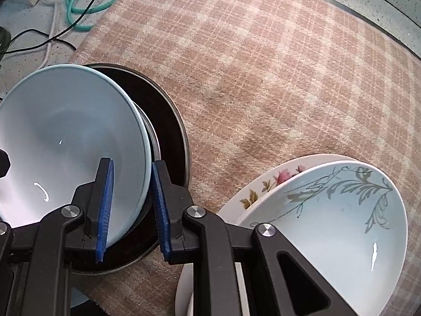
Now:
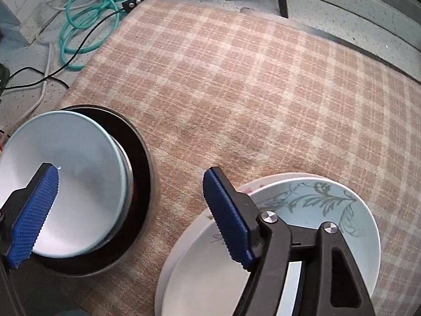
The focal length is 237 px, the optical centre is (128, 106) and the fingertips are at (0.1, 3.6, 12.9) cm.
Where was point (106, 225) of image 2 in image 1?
[129, 212]
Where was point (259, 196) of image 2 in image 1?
[304, 178]
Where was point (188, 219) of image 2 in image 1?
[215, 202]
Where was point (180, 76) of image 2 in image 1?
[205, 38]
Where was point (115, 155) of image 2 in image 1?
[139, 126]
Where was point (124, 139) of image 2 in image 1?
[150, 105]
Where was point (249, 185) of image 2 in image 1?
[285, 166]
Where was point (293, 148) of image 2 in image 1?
[327, 126]
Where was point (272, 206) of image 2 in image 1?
[312, 190]
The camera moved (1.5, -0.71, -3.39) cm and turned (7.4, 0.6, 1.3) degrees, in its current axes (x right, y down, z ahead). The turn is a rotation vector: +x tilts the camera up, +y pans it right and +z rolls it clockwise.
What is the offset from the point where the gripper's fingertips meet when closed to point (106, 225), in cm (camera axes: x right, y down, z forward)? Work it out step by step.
Same point in image 1: (129, 212)
Lens distortion: too large to triangulate
Depth by eye: about 14.0 cm
Right of the camera: about -1.4 cm
Down from the camera: about 7.8 cm
From the fingertips = (right, down, depth) - fingertips = (-1.4, 7.8, 14.0) - (0.1, 3.6, 12.9) = (-1.5, 4.2, 1.1) cm
Would closing now pinch that exact spot? no
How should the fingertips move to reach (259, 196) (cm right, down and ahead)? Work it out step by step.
Same point in image 1: (304, 178)
Lens distortion: too large to triangulate
Depth by eye: about 13.8 cm
Right of the camera: about 9.1 cm
Down from the camera: about 6.3 cm
From the fingertips = (right, down, depth) - fingertips = (9.1, 6.3, 13.8) - (0.1, 3.6, 12.9) = (9.0, 2.7, 0.9) cm
Would closing now pinch that exact spot? no
